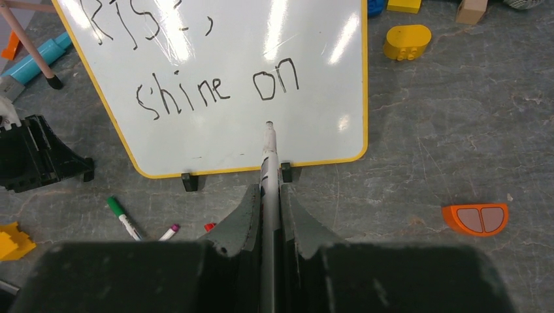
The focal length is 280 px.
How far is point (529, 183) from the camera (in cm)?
37.0
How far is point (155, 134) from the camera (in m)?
0.402
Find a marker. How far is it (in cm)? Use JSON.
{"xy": [116, 208], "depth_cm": 45.1}
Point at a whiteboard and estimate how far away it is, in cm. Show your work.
Position in the image: (206, 68)
Opposite edges: (97, 89), (366, 89)
Apparent size = 366 − 97 = 269 px
Physical size ≈ 35.0 cm
Depth = focal length × physical size ÷ apparent size = 280 × 35.0 ÷ 269 = 36.4 cm
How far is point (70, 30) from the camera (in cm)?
33.7
